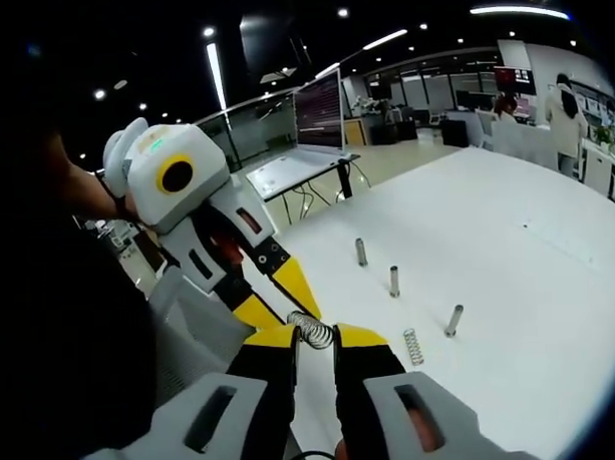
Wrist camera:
Say the depth of pixel (155,298). -> About 0.230 m.
Is pixel (269,254) more distant from the camera than 0.3 m? Write 1 for yes and 0 for no. -> 0
Who is nearer to the camera, pixel (274,185) or pixel (428,114)? -> Pixel (274,185).
Give me the range from the camera to pixel (348,287). -> About 0.357 m.
Let me know the depth of pixel (422,91). -> About 4.018 m.
Please tell me the depth of pixel (331,294) as seen from the camera. -> About 0.355 m.
